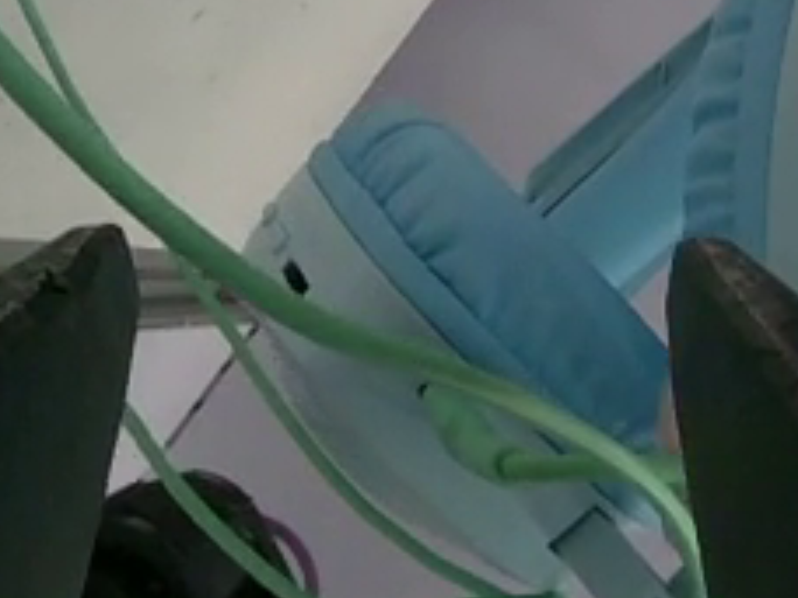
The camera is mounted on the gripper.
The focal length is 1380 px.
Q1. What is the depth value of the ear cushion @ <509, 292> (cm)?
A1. about 21.8cm

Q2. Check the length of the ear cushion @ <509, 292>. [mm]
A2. about 73mm

